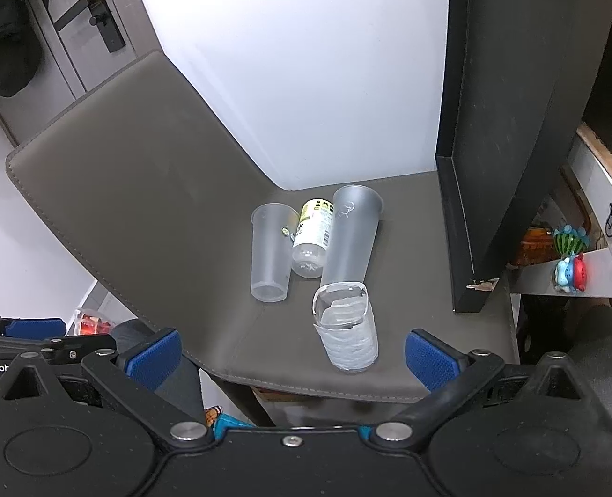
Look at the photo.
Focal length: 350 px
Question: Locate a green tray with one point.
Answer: The camera can't see the green tray from here.

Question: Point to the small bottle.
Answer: (311,237)

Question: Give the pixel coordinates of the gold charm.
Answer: I can't find the gold charm in this picture.

